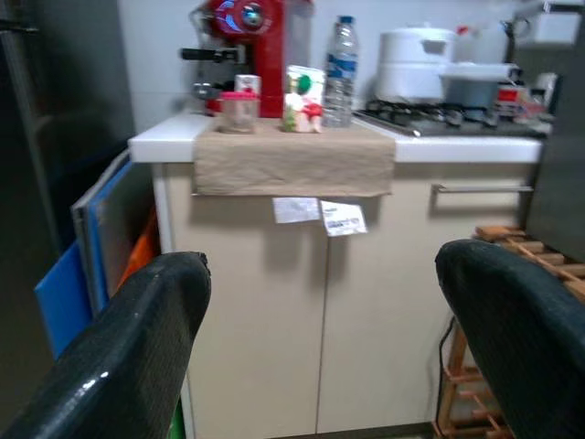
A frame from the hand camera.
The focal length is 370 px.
If you measured straight from the pink-lidded jar at (238, 109) to the carton at (303, 99) with a ruler, what would you get?
11.6 cm

How far from pixel (173, 337) is pixel (470, 289)?
6.8 cm

What's the depth of the pink-lidded jar at (238, 109) in this frame?
60.4 cm

Identify the one closer to the camera: the carton at (303, 99) or pixel (561, 311).
Pixel (561, 311)

What's the spatial distance between pixel (430, 239) and pixel (209, 187)?
41.2 cm

If you stretched a string from pixel (401, 231) straight to pixel (561, 311), how long would it be?
63.5 cm

